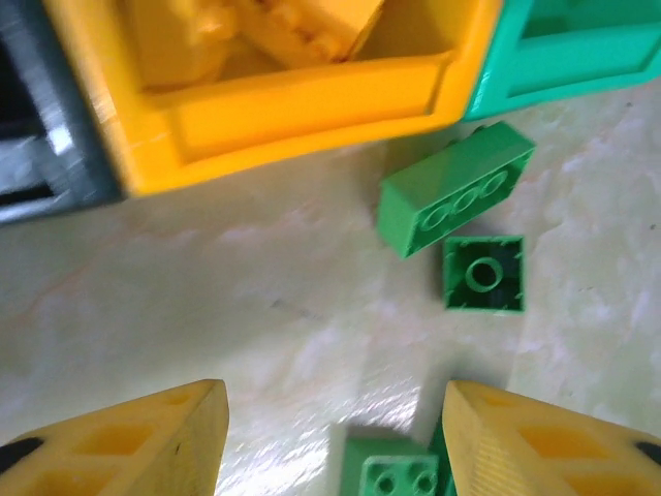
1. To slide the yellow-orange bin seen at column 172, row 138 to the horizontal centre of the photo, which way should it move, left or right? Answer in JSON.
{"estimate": "right"}
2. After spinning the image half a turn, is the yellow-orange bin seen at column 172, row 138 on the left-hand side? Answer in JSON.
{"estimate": "no"}
